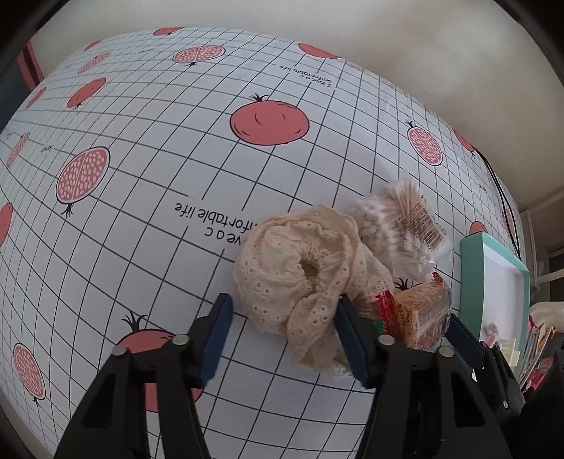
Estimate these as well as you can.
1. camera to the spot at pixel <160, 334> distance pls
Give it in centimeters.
11.4cm
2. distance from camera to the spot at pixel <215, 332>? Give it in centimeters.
8.5cm
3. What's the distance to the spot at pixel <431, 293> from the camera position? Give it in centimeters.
11.2cm
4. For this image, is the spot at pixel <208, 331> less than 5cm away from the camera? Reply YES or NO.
NO
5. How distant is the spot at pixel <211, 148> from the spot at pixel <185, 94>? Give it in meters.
0.089m
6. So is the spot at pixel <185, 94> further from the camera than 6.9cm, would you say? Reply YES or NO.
YES
